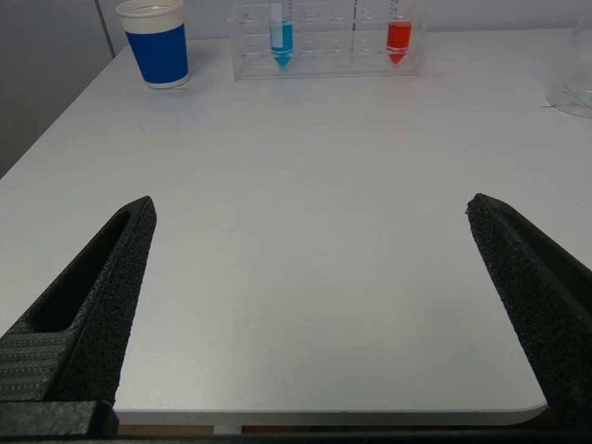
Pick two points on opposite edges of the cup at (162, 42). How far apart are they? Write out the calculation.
Physical size ≈ 6.7 cm
Opposite edges: (130, 45), (186, 41)
Size in the image = √((186 − 130)² + (45 − 41)²) = 56 px
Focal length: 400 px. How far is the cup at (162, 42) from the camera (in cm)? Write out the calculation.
Depth = focal length × physical size ÷ size in the image = 400 × 6.7 ÷ 56 = 47.9 cm
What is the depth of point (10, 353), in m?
0.068
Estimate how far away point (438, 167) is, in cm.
36.2
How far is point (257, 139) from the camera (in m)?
0.411
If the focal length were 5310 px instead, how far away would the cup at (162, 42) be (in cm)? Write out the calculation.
Depth = focal length × physical size ÷ size in the image = 5310 × 6.7 ÷ 56 = 635.3 cm
